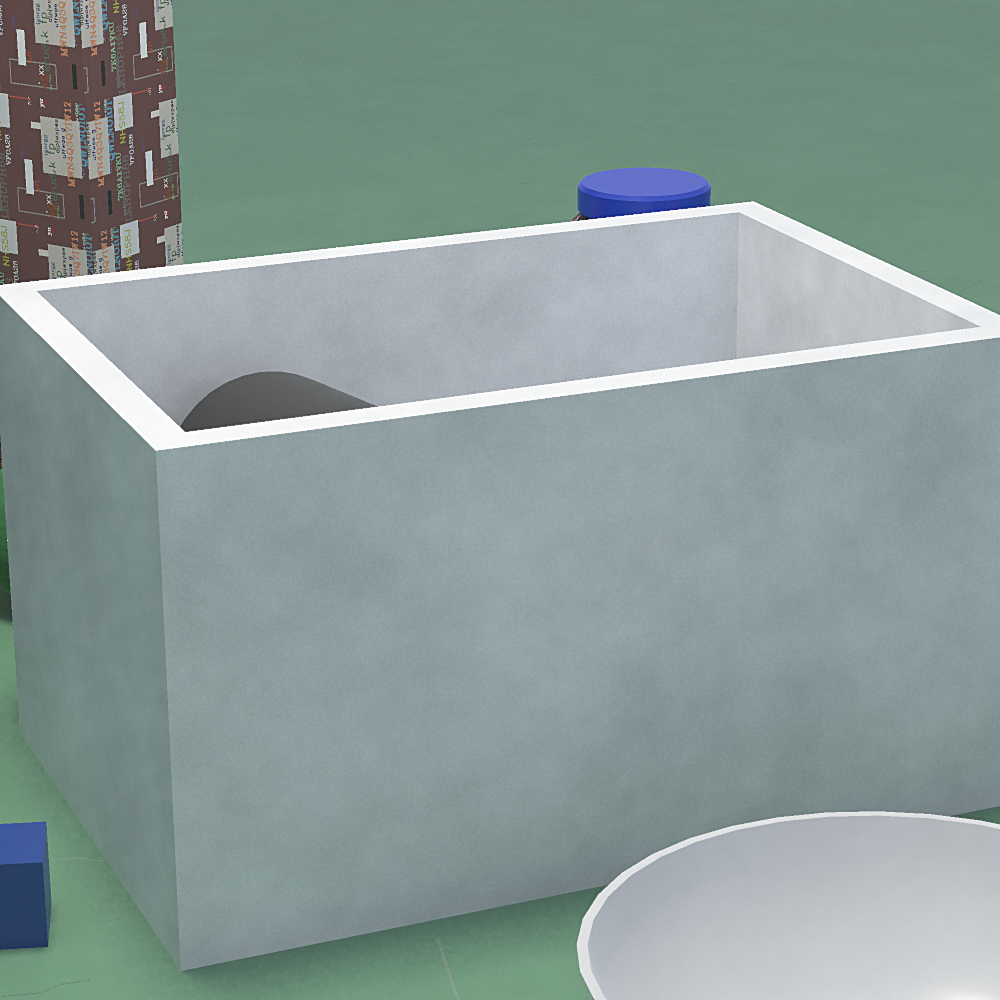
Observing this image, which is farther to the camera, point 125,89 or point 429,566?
point 125,89

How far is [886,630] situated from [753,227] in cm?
20.2

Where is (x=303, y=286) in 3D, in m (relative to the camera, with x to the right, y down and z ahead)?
(-0.071, -0.077, 1.071)

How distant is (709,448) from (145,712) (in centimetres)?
19.5

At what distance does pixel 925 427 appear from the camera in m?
0.97

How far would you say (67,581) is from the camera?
991 millimetres

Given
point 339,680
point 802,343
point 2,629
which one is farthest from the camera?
point 2,629

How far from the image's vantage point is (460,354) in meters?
1.10

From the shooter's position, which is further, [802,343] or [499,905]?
[802,343]

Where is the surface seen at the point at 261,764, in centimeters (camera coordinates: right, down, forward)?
(-7.3, 8.1, 91.0)

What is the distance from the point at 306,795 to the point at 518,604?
89 mm

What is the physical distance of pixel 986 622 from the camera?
1.00m

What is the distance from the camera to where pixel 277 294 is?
1068 mm

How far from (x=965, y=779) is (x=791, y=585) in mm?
108

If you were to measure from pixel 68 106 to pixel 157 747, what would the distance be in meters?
0.40

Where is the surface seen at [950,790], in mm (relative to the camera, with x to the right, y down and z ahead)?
(154, 100, 1019)

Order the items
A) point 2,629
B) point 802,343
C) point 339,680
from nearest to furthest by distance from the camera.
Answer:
point 339,680, point 802,343, point 2,629

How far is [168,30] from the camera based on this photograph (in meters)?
1.25

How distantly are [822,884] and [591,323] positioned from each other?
29.7 cm

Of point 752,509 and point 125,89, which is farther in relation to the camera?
point 125,89

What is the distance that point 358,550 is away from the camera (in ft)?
2.96

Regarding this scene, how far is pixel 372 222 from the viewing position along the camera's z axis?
1823 mm

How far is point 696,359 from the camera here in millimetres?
1145
